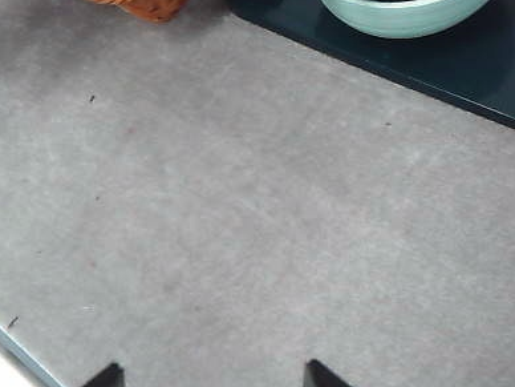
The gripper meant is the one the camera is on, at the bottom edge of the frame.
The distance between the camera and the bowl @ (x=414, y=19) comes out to 30.0 cm.
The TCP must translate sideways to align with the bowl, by 10.1 cm right.
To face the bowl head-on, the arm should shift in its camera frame up.
